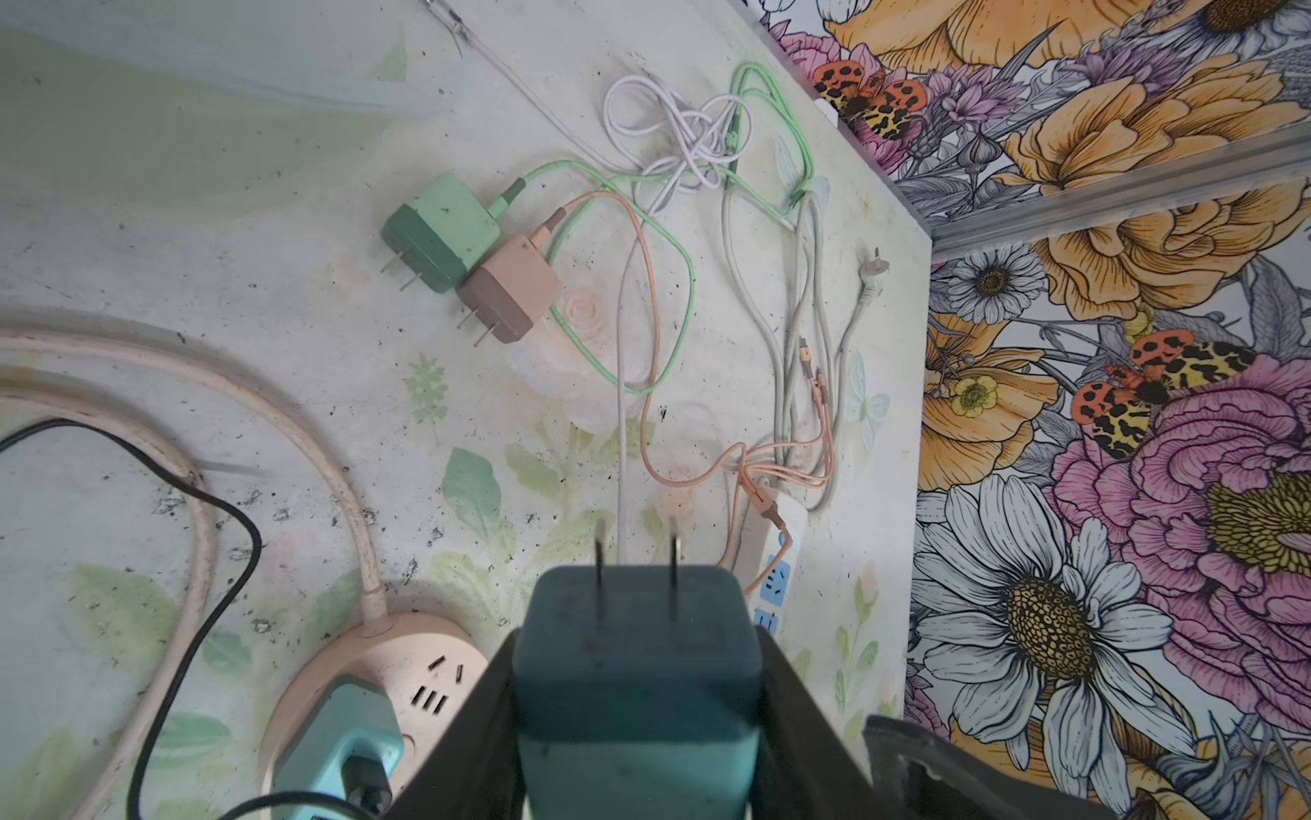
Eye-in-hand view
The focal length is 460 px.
Is it correct to say that the long white strip sits nearer to the camera than the pink charger seen at x=507, y=288?
A. yes
B. no
Answer:
B
If a cover slid in from the right edge of the image, would the long white strip be hidden before or after the pink charger seen at x=507, y=288?
A. before
B. after
Answer:
A
Imagine looking back at the camera from the far side of the scene. Would the plug be on your left or right compared to the green charger seen at x=439, y=231?
A. left
B. right
Answer:
A
Starting at the pink charger seen at x=507, y=288 in the picture, which direction, left or right, leads horizontally to the long white strip?
A. left
B. right
Answer:
B
Which of the plug or the long white strip could the wrist camera touch with a longer straight move?
A. the long white strip
B. the plug
Answer:
A
Which has less clearance from the photo's bottom edge, the green charger seen at x=439, y=231 or the plug?
A. the plug
B. the green charger
Answer:
A
